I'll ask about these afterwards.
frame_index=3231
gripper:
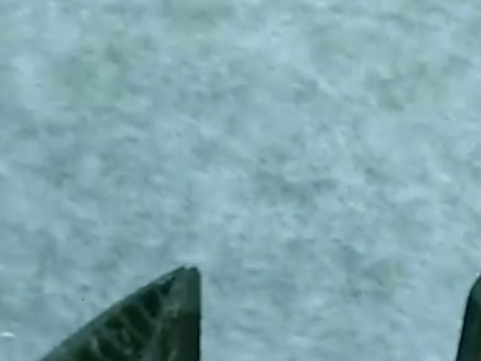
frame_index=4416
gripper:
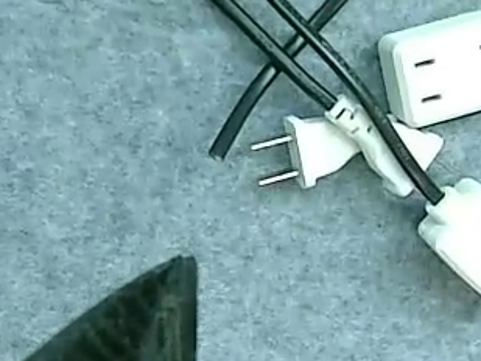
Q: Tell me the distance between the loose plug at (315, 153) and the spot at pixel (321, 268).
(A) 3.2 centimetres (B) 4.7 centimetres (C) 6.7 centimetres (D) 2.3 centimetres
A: B
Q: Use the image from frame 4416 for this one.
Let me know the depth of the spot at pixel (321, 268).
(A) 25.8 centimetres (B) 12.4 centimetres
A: A
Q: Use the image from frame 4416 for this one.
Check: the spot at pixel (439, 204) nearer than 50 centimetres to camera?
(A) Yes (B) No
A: A
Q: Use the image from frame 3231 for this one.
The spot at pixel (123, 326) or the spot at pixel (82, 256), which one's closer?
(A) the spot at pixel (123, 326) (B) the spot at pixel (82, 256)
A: A
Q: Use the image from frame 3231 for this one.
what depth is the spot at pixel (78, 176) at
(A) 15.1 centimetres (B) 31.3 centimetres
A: A
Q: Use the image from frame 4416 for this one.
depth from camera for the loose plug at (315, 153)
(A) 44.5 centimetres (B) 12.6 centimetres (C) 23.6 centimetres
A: C
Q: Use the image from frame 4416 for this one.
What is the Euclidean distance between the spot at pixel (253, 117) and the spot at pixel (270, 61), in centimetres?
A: 2.1 centimetres
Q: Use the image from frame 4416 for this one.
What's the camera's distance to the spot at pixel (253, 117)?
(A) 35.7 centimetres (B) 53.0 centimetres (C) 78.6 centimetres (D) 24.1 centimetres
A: D
